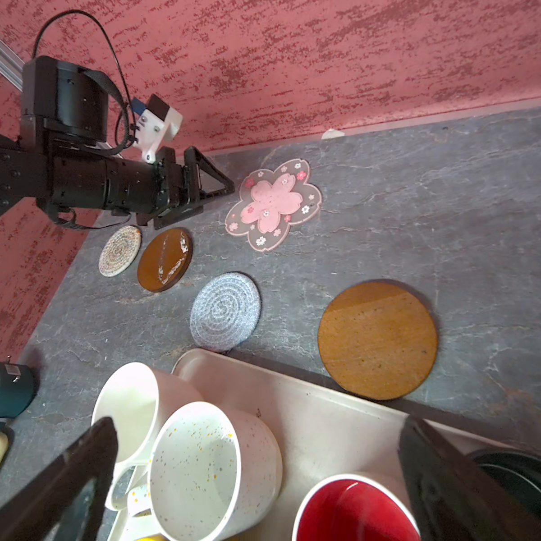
Would an arrow drawn from the gripper pointing toward the brown disc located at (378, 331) aim to the left or right?
Answer: Right.
If the frame stays fixed, which way must the picture move to put the brown disc in the centre, left or right?
Answer: Left.
Reading the picture upward from its lower edge, which comes last, the red-inside cup or the brown disc?
Answer: The brown disc.
